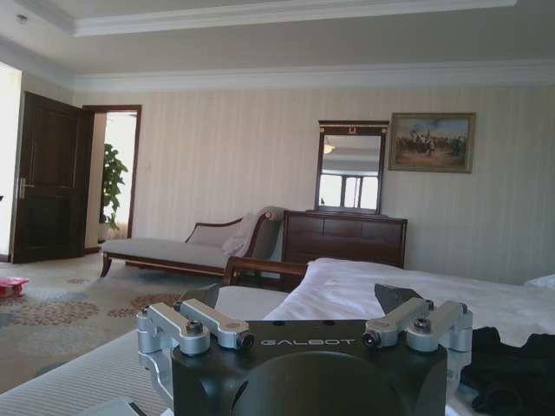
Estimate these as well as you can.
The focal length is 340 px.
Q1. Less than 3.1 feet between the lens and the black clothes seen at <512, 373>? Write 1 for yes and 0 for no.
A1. 1

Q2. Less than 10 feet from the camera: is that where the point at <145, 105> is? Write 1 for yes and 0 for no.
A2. 0

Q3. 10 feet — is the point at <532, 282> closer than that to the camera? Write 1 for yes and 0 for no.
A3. 1

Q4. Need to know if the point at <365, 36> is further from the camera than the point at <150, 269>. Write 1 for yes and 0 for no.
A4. 0

